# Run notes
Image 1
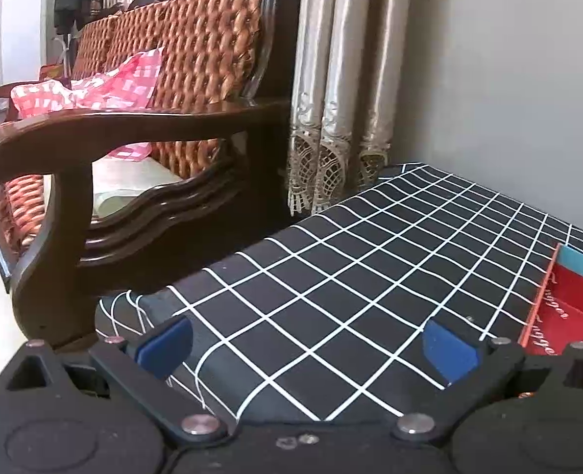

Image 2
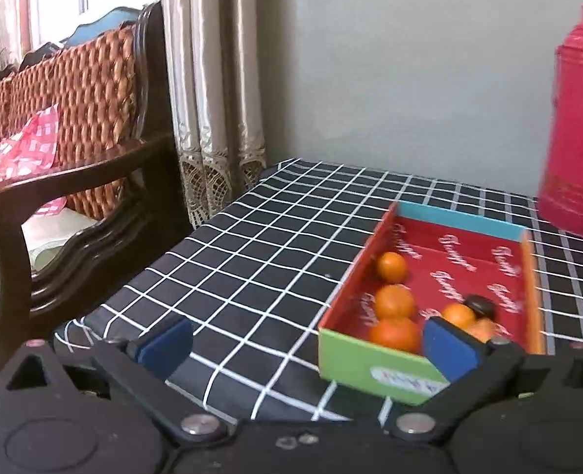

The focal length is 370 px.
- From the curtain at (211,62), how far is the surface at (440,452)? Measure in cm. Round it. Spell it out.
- Seventy centimetres
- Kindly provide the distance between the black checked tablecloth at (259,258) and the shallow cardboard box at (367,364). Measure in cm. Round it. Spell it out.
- Twenty-two centimetres
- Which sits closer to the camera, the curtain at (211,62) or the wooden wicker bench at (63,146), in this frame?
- The curtain
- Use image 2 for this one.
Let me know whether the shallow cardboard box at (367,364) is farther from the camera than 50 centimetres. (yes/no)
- No
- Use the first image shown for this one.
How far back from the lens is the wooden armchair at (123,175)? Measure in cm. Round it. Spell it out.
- Seventy centimetres
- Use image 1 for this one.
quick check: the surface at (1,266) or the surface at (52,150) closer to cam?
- The surface at (52,150)
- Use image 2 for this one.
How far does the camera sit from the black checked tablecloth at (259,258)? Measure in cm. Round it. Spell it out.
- Forty-three centimetres
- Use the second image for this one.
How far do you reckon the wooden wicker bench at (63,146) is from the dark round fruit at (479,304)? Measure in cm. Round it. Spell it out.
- One hundred six centimetres
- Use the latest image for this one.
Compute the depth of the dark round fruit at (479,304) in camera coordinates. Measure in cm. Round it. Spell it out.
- Thirty centimetres
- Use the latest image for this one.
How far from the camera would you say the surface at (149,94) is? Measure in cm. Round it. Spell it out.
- Seventy-two centimetres
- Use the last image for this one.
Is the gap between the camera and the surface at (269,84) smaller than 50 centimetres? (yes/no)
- No
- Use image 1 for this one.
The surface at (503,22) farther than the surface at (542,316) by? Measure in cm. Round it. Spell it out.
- Eighteen centimetres
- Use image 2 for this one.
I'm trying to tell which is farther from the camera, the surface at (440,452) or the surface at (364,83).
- The surface at (364,83)
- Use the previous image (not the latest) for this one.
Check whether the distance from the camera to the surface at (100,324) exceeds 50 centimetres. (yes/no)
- No
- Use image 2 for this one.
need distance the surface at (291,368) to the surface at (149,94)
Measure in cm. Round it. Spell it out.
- Sixty-nine centimetres
